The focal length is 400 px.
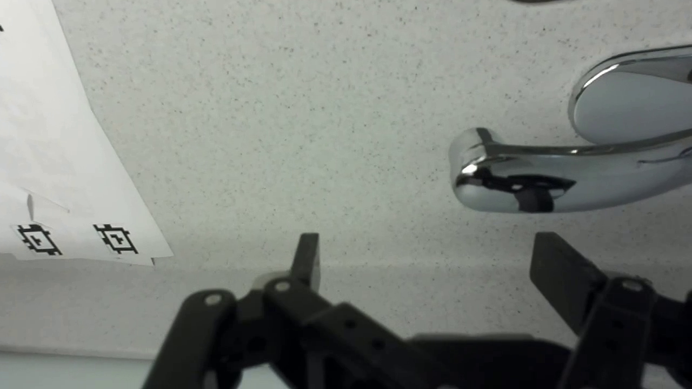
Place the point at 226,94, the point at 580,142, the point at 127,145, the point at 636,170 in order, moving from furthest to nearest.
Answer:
the point at 127,145 → the point at 226,94 → the point at 580,142 → the point at 636,170

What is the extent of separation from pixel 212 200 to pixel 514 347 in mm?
312

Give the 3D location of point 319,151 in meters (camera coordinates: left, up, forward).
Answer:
(0.022, 0.034, 0.311)

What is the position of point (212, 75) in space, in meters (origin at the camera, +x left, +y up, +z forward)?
(0.098, 0.087, 0.288)

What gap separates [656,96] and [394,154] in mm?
164

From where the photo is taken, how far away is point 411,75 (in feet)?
0.867

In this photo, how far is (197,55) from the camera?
28.2 cm

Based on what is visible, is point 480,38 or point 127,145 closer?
point 480,38

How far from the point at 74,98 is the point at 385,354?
0.348m

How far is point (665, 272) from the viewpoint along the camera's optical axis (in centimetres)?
30.6

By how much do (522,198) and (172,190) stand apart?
0.303m

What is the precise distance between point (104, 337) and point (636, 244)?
1.486 feet

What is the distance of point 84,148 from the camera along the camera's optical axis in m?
0.349

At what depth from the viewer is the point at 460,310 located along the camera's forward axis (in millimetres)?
311

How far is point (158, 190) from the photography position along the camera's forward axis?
1.189 feet

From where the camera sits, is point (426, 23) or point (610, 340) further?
point (426, 23)

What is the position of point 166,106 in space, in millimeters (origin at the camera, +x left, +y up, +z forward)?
(141, 70, 309)

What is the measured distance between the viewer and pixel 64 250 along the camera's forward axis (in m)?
0.438

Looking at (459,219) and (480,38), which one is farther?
(459,219)

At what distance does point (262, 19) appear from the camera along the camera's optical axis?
0.850ft

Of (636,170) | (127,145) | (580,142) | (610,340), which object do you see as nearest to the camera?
(610,340)

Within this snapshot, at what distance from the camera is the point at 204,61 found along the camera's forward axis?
11.16 inches

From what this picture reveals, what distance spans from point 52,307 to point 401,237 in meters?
0.360
